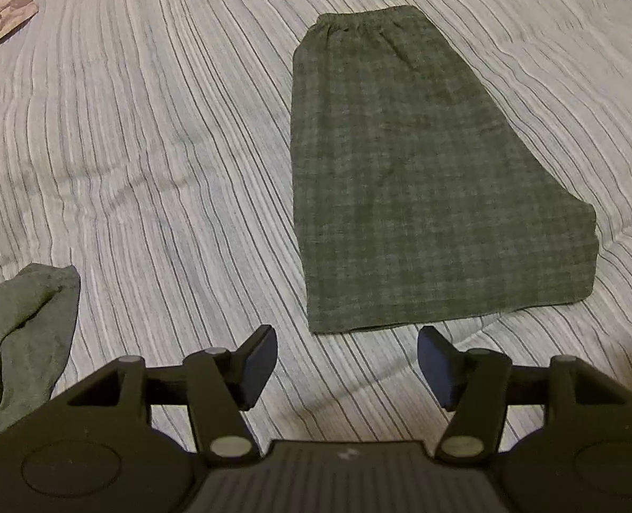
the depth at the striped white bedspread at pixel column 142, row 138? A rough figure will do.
About 415 mm.
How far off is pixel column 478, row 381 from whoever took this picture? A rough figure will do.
About 82 mm.
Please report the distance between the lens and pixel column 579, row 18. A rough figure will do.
About 384 mm.
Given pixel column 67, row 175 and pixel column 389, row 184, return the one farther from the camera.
Pixel column 67, row 175.
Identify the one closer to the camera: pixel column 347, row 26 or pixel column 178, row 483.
Pixel column 178, row 483.
